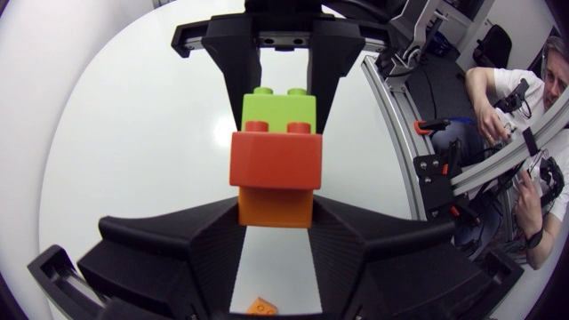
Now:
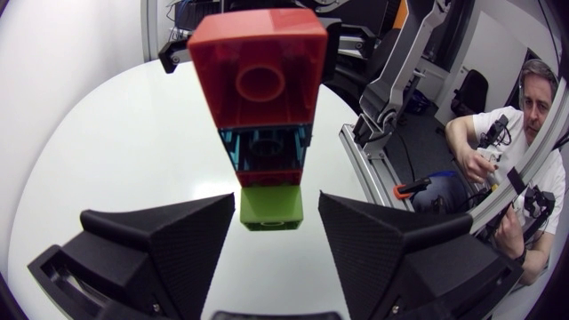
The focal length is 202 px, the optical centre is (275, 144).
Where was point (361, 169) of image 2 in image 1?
[383, 100]
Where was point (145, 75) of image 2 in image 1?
[156, 21]
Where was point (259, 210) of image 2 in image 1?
moved
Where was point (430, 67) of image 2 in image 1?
[453, 12]
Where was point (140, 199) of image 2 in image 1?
[166, 137]
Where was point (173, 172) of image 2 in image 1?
[198, 106]
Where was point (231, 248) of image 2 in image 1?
hidden
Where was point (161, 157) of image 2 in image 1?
[184, 94]
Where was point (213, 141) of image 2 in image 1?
hidden
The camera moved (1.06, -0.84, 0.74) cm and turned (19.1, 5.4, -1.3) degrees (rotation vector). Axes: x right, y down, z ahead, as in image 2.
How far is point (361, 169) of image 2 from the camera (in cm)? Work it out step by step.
Same point in image 1: (383, 100)
Lens distortion: too large to triangulate
Depth ≈ 40.7 cm
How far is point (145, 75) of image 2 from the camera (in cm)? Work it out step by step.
Same point in image 1: (156, 21)
Lens distortion: too large to triangulate
Depth ≈ 61.1 cm
